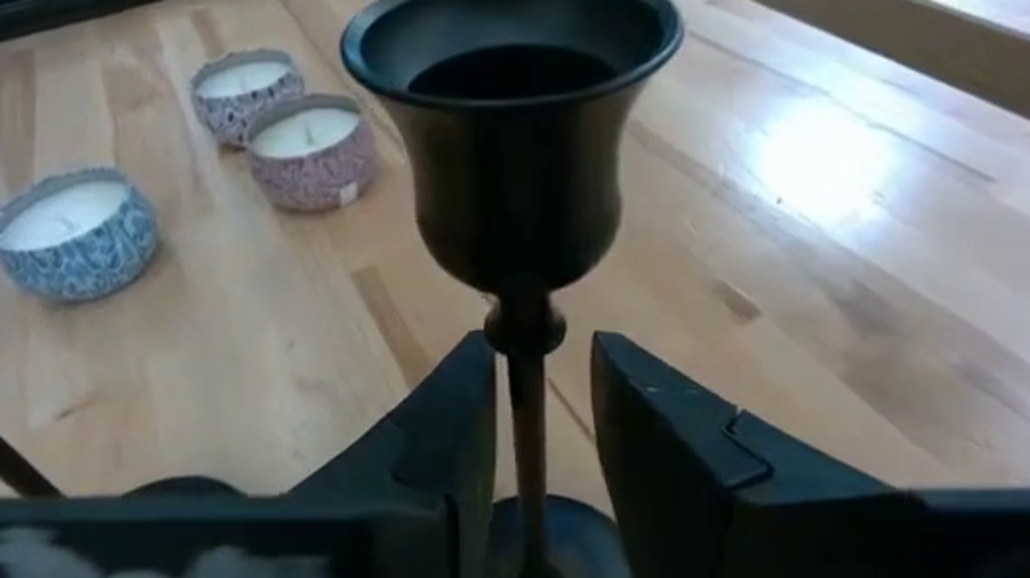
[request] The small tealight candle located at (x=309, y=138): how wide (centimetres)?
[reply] 5.7 centimetres.
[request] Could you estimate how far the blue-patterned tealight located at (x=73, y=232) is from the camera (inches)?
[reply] 10.3 inches.
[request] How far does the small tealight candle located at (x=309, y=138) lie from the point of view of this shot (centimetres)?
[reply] 30.5 centimetres.
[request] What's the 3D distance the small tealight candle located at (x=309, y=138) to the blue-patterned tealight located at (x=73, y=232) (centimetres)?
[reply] 10.6 centimetres.
